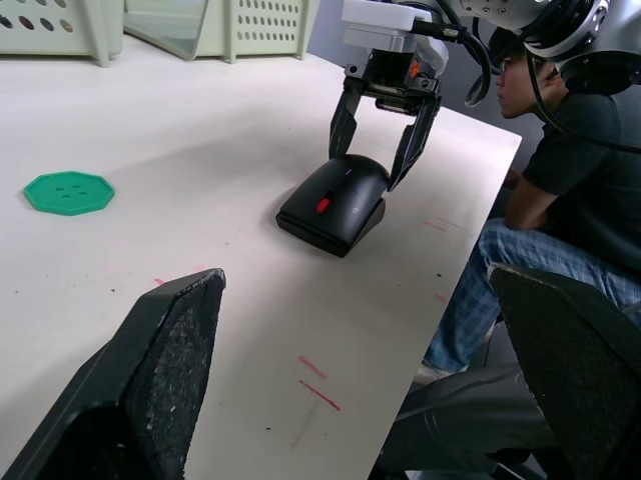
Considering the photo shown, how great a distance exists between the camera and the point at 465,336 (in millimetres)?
1065

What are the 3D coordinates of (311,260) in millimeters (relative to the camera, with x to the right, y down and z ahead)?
(-5, 12, 248)

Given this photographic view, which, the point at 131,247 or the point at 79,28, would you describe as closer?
the point at 131,247

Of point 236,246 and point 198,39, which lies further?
point 198,39

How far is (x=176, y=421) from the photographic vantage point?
0.070m

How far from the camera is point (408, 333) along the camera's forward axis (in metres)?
0.216

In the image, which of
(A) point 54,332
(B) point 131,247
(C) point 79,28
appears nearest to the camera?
(A) point 54,332

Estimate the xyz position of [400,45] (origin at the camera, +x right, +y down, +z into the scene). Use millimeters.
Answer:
(50, -123, 245)

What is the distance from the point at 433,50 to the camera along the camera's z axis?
0.957 feet

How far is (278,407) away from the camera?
6.32 inches

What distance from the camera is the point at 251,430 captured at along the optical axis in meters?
0.150

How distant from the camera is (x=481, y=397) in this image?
0.411m

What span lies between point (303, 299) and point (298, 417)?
7.0cm

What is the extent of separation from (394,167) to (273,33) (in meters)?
0.472

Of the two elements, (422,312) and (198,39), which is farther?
(198,39)

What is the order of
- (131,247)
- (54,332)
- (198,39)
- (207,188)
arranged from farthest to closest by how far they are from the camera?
(198,39), (207,188), (131,247), (54,332)

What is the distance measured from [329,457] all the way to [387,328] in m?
0.082

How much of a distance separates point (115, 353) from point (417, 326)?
0.186 meters

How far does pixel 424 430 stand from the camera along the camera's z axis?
0.462 metres

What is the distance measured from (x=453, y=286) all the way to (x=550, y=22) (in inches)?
8.61

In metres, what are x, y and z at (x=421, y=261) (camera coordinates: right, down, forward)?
(0.072, 0.014, 0.280)

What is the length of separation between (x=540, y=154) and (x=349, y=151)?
0.658 metres

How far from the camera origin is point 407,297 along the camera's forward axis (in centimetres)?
24.2
